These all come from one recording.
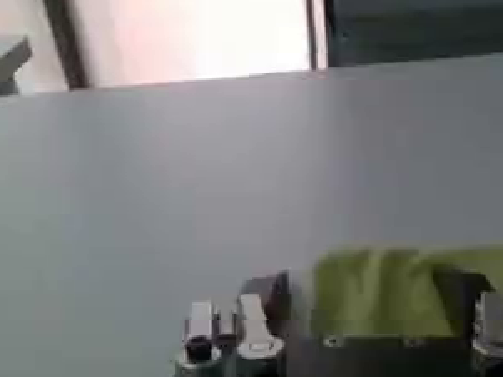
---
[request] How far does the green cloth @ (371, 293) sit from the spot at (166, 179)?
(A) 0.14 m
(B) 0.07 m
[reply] A
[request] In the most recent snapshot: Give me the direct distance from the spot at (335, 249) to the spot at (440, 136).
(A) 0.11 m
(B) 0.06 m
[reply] A
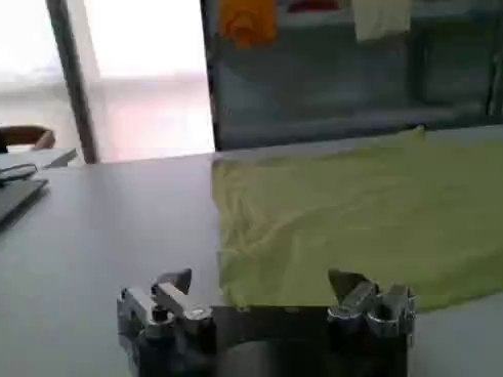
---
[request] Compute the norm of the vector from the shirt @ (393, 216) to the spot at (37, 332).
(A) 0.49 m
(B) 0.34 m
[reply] B
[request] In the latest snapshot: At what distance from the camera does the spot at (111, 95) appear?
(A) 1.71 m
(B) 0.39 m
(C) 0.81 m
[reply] A
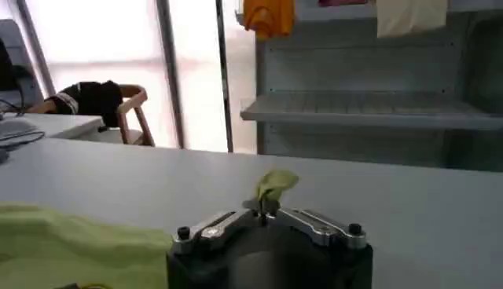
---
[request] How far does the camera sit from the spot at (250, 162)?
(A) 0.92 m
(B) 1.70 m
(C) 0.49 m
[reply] C
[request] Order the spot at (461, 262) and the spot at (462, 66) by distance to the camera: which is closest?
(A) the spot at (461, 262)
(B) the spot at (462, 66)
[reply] A
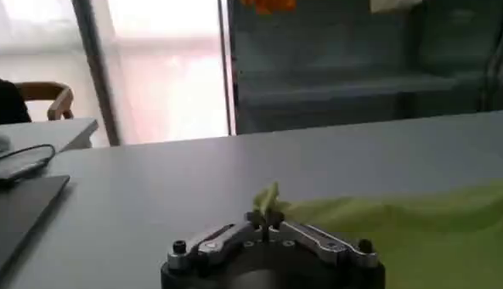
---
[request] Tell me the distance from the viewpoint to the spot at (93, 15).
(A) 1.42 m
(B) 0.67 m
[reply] A
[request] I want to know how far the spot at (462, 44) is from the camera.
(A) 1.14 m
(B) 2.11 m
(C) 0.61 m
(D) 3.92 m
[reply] A
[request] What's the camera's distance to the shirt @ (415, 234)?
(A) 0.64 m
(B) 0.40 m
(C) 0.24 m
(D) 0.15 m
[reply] C
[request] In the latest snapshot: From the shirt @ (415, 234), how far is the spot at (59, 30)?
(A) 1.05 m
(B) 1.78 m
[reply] B
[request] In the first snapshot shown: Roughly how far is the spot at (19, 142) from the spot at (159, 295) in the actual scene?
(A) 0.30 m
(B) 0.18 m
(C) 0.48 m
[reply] B
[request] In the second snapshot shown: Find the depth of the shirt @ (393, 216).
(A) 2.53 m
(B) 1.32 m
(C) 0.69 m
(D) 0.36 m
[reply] D
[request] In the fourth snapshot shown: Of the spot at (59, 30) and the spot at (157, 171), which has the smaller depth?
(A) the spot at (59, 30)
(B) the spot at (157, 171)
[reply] B
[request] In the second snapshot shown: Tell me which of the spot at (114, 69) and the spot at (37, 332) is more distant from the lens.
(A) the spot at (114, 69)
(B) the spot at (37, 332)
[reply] A
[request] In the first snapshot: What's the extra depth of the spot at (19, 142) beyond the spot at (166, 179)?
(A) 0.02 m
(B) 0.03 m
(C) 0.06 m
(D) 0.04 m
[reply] C
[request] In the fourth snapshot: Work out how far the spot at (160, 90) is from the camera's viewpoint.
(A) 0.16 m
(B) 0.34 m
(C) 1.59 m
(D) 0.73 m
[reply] C
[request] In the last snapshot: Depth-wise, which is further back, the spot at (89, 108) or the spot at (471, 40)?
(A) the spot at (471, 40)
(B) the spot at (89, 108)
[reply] B
